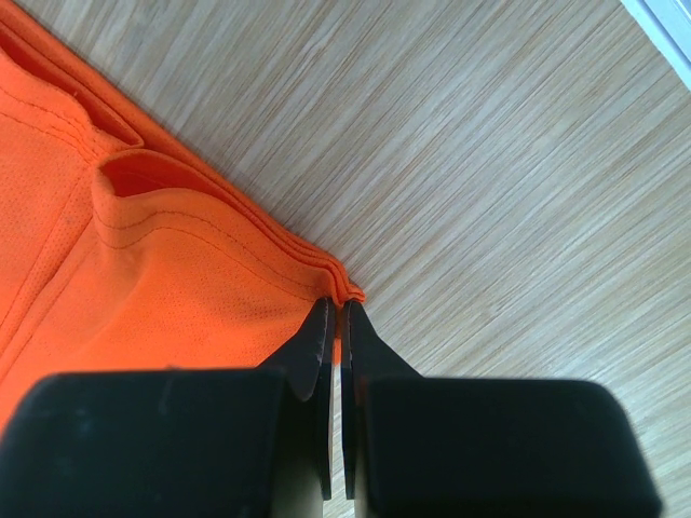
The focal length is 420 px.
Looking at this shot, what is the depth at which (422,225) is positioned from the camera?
5.52 inches

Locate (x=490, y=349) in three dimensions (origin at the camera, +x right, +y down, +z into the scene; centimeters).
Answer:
(5.4, 3.4, 16.0)

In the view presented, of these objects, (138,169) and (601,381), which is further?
(601,381)

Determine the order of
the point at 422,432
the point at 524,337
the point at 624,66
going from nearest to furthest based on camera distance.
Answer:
the point at 422,432 → the point at 624,66 → the point at 524,337

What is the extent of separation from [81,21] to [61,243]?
0.072m

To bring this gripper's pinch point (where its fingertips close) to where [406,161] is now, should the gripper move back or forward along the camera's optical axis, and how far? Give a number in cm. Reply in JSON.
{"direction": "back", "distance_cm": 1.8}

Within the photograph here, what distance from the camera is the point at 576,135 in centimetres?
12.6

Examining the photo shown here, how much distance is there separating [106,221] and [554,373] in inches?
6.69

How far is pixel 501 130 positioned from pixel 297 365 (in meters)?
0.092

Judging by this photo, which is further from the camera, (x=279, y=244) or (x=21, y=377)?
(x=21, y=377)

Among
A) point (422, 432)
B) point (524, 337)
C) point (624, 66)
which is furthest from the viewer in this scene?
point (524, 337)

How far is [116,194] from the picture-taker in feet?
0.441

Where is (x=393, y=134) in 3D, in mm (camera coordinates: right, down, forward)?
(14, -38, 128)

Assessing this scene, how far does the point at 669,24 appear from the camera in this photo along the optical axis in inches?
4.46

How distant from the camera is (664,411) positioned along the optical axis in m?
0.169

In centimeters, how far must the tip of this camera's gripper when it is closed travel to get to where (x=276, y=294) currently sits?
2.3

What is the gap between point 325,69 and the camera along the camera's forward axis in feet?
0.399

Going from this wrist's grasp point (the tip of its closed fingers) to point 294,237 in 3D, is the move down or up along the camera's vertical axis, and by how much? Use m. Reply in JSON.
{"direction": "up", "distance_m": 0.025}

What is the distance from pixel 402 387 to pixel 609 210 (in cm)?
13.2

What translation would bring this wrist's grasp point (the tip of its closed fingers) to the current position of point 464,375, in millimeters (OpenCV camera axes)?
(49, 28, 16)

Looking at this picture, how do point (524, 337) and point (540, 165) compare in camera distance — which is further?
point (524, 337)

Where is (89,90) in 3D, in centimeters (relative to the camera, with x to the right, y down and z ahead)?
(-7.8, -5.1, 12.6)

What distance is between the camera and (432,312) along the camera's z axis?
154 millimetres

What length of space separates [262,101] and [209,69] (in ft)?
0.057

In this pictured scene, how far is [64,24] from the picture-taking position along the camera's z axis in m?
0.120

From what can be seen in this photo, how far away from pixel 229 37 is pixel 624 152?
4.81 inches

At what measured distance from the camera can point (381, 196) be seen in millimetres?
137
